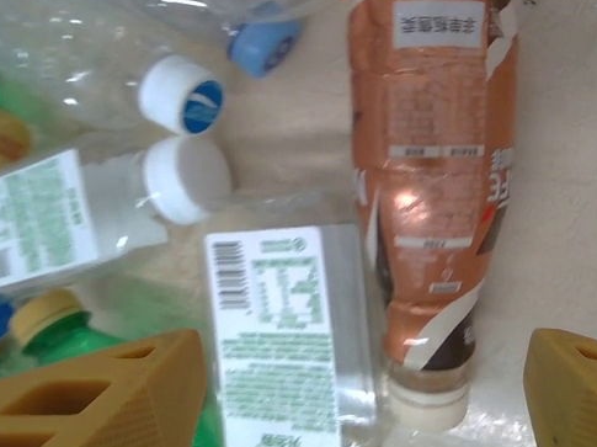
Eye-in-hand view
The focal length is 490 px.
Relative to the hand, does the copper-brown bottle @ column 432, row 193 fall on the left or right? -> right
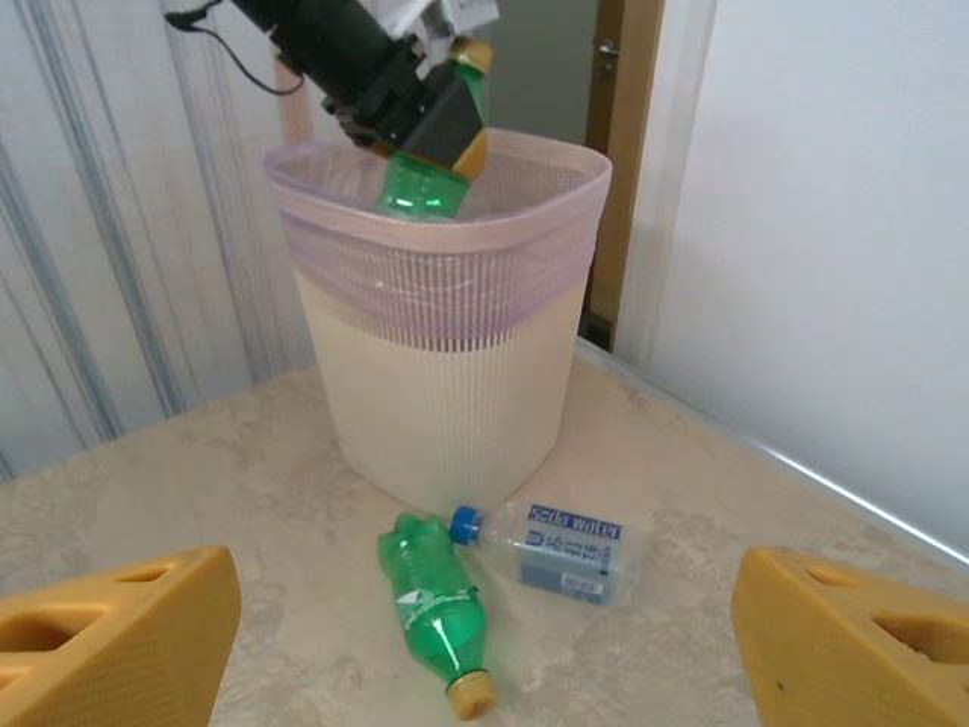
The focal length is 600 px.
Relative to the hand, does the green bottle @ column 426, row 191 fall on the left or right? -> left
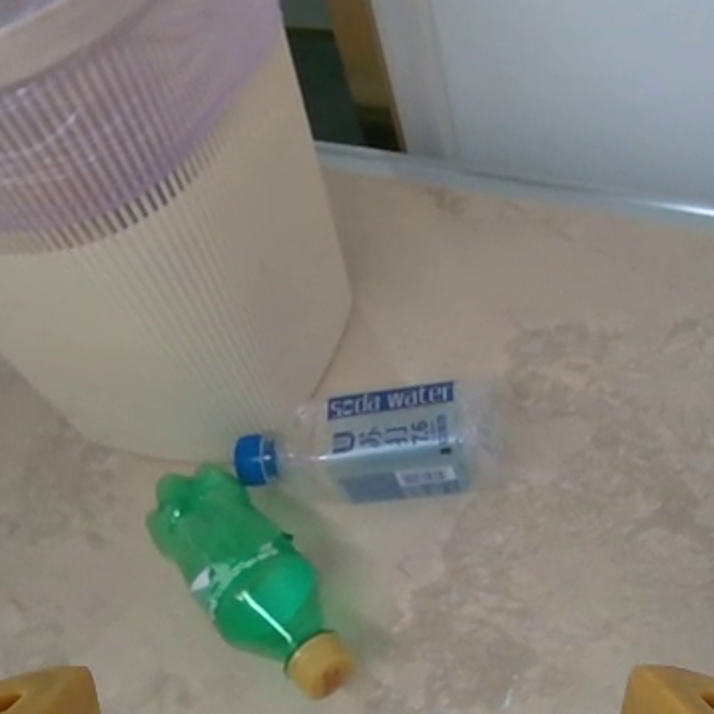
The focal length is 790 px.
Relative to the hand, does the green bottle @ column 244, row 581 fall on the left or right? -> left
